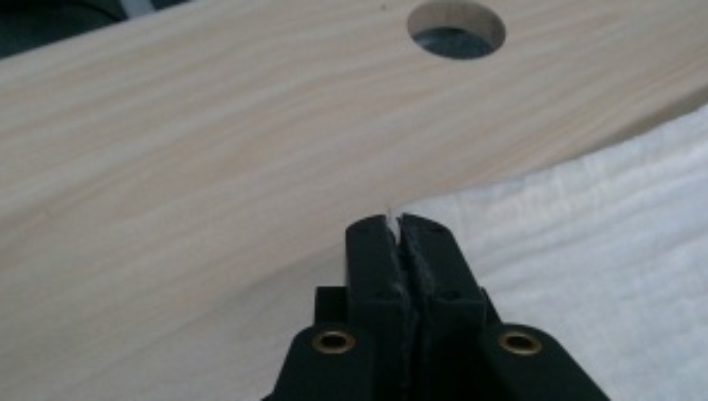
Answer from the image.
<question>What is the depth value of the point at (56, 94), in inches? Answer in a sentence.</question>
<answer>The depth of the point at (56, 94) is 9.2 in.</answer>
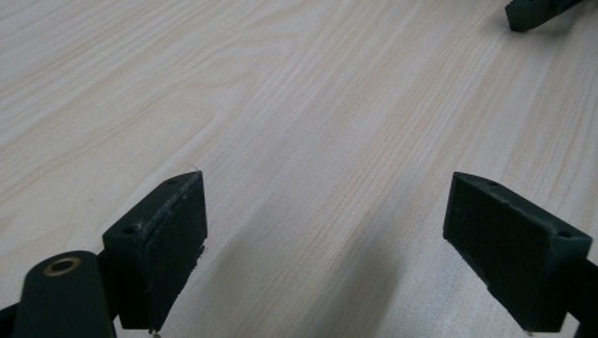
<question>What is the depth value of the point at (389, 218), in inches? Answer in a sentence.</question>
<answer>The depth of the point at (389, 218) is 5.0 in.</answer>
